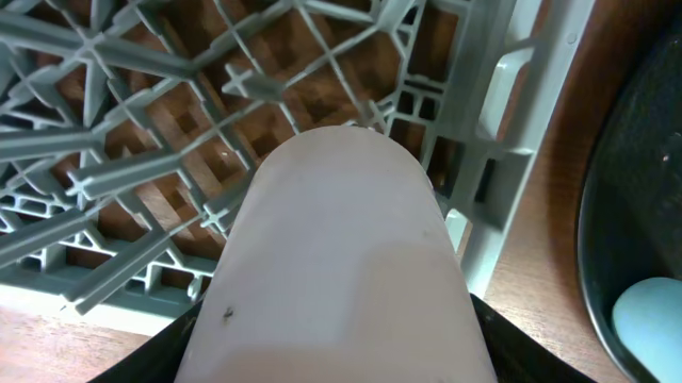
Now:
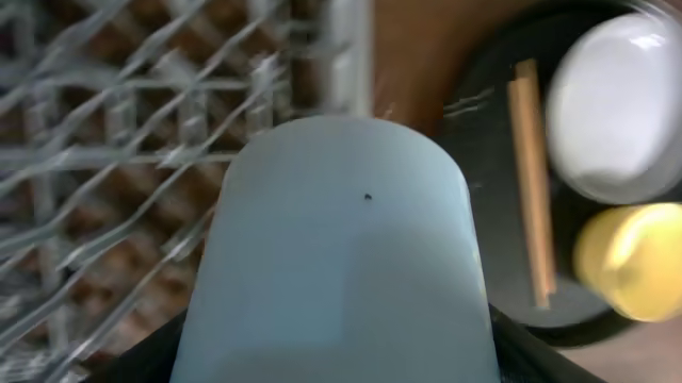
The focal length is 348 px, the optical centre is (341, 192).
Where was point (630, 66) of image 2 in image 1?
out of view
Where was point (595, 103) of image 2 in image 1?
out of view
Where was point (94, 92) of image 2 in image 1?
out of view
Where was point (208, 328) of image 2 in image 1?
on the gripper
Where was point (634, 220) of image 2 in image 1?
out of view
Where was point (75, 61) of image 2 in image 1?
out of view
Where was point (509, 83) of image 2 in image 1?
out of view
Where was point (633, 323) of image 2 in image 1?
out of view
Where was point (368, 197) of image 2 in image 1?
moved
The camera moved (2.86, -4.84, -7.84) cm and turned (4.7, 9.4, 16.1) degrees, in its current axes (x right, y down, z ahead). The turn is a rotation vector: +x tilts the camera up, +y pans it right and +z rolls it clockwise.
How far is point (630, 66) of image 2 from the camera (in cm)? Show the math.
In image 1: out of view, so can't triangulate
Depth by eye ≈ 35.7 cm
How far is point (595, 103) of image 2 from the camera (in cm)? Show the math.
In image 1: out of view, so can't triangulate
Depth by eye ≈ 35.3 cm
